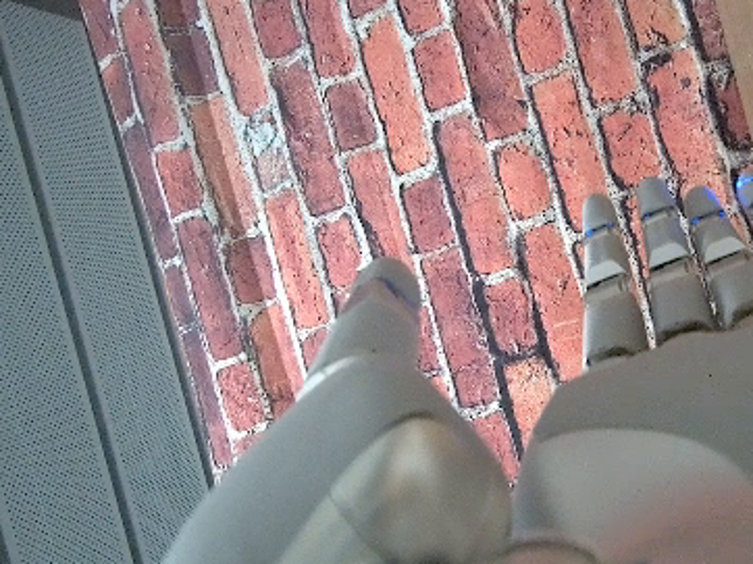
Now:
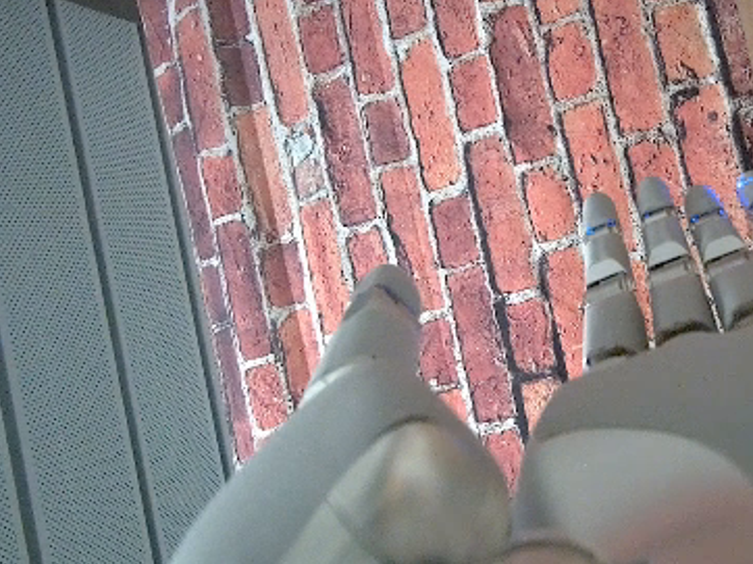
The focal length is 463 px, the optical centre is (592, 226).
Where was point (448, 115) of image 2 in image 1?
[414, 94]
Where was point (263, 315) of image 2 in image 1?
[232, 313]
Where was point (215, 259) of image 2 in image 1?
[177, 258]
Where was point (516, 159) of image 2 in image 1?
[487, 136]
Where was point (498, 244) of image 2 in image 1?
[473, 225]
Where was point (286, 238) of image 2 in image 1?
[251, 232]
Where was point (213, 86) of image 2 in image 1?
[163, 76]
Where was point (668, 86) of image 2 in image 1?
[639, 53]
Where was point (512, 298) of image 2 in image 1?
[490, 279]
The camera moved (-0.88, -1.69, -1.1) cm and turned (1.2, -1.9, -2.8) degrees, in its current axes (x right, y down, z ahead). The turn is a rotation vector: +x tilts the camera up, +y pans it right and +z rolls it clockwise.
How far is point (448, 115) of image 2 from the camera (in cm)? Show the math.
Same point in image 1: (414, 94)
Lens distortion: small, but non-square pixels can throw off triangulation
Depth by eye ≈ 60.5 cm
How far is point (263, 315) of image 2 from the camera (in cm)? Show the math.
Same point in image 1: (232, 313)
Lens distortion: small
With the camera's turn undone = (232, 313) rotated by (-1.2, 1.9, 2.8) degrees = (251, 304)
Disparity in x = 251 − 263 = -12 px
Pixels from centre = 251 − 592 = -341 px
Depth = (focal length × move right − pixels from centre × move ahead) ÷ disparity = (463 × (-0.88) − (-341) × (-1.1)) ÷ (-12) = (-407.44 − 375.1) ÷ (-12) = -782.54 ÷ (-12) = 65.2 cm
